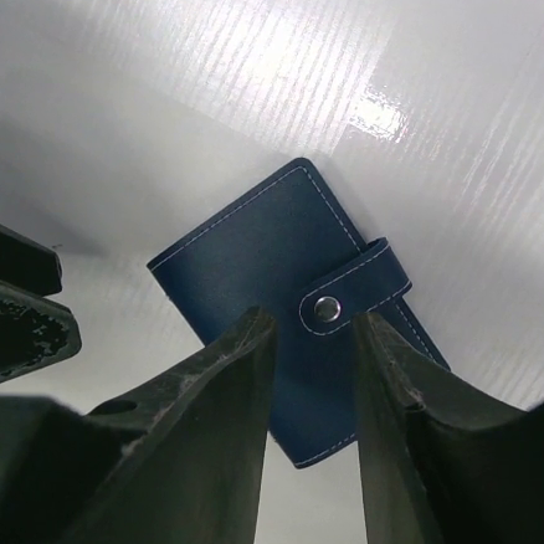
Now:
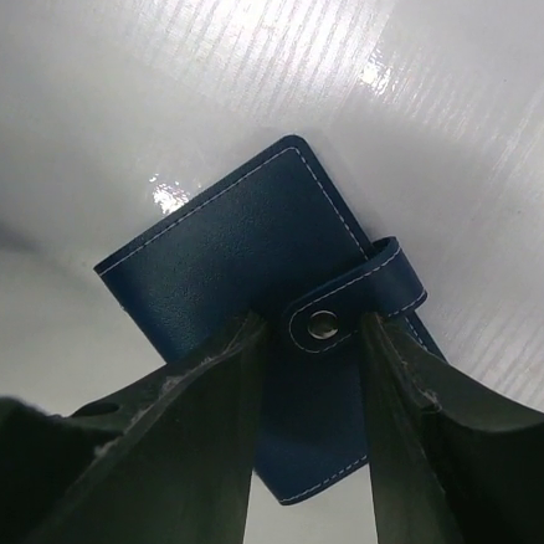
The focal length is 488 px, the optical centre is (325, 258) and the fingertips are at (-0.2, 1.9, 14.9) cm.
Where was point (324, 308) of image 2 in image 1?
[328, 293]
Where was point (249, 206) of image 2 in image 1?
[267, 214]
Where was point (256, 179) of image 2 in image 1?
[272, 192]
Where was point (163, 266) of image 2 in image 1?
[199, 262]
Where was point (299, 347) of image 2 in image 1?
[308, 329]
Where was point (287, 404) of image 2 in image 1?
[299, 375]
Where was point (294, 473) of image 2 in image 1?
[306, 438]
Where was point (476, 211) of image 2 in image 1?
[452, 215]
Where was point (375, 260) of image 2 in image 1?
[368, 253]
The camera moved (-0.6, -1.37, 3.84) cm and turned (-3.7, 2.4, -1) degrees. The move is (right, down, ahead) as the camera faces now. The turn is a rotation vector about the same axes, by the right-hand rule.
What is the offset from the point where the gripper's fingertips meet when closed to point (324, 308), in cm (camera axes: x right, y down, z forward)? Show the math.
Match in image 1: (328, 293)
Lens distortion: small
Without the rotation = (328, 293) rotated by (3.7, -2.4, 1) degrees = (307, 261)
Parallax in y = 261 − 308 = -47 px
Pixels from centre = 261 − 258 = 3 px
Depth = (focal length × move down − pixels from centre × move ahead) / parallax = (488 × (-1.37) − 3 × 3.84) / (-47) = (-668.56 − 11.52) / (-47) = -680.08 / (-47) = 14.5 cm
Right of the camera = (x − centre x) × depth / focal length = (324 − 325) × 14.5 / 488 = 0.0 cm
Down from the camera = (y − centre y) × depth / focal length = (308 − 258) × 14.5 / 488 = 1.5 cm
From the fingertips = (right, down, depth) − fingertips = (0.0, 1.5, 14.5) − (-0.2, 1.9, 14.9) = (0.2, -0.4, -0.4) cm
Between the fingers? yes
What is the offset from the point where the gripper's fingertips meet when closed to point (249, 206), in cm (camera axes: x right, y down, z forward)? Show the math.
Match in image 1: (267, 214)
Lens distortion: small
Without the rotation = (267, 214) rotated by (3.7, -2.4, 1) degrees = (247, 180)
Parallax in y = 180 − 206 = -26 px
Pixels from centre = 180 − 258 = -78 px
Depth = (focal length × move down − pixels from centre × move ahead) / parallax = (488 × (-1.37) − (-78) × 3.84) / (-26) = (-668.56 − (-299.52)) / (-26) = -369.04 / (-26) = 14.2 cm
Right of the camera = (x − centre x) × depth / focal length = (249 − 325) × 14.2 / 488 = -2.2 cm
Down from the camera = (y − centre y) × depth / focal length = (206 − 258) × 14.2 / 488 = -1.5 cm
From the fingertips = (right, down, depth) − fingertips = (-2.2, -1.5, 14.2) − (-0.2, 1.9, 14.9) = (-2.0, -3.4, -0.7) cm
Between the fingers? no
